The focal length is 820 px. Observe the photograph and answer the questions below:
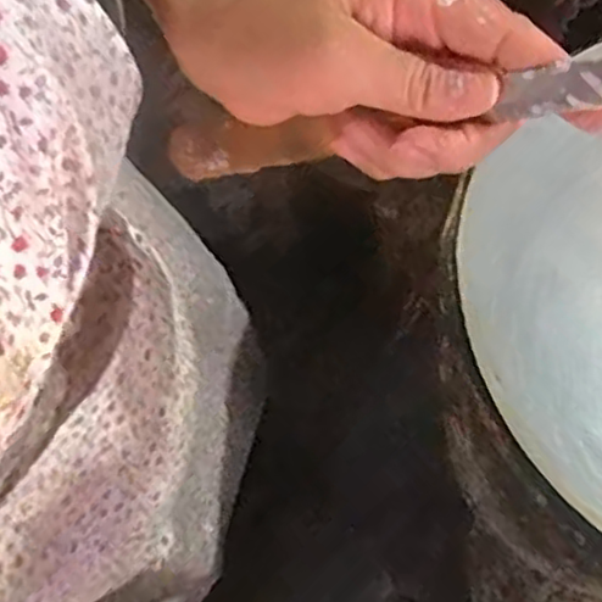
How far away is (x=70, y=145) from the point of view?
0.274 meters

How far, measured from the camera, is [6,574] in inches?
16.21

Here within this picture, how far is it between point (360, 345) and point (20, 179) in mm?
1067

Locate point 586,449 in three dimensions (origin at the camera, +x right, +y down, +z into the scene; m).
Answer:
(0.161, 0.082, 0.460)

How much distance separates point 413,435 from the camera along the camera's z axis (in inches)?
50.23

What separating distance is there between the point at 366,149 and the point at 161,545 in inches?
14.48

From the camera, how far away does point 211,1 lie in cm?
29.9

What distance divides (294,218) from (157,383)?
87.5 cm

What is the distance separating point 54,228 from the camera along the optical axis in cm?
27.7

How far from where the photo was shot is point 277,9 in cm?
28.0

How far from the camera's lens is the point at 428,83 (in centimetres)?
27.4

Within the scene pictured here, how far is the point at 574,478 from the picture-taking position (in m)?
0.457

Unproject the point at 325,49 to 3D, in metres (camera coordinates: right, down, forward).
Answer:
(0.008, -0.085, 0.268)

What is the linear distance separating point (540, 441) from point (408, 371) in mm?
831

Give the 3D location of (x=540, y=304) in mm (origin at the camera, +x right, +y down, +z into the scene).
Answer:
(147, 2, 492)

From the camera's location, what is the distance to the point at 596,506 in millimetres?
450

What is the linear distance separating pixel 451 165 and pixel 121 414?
241mm
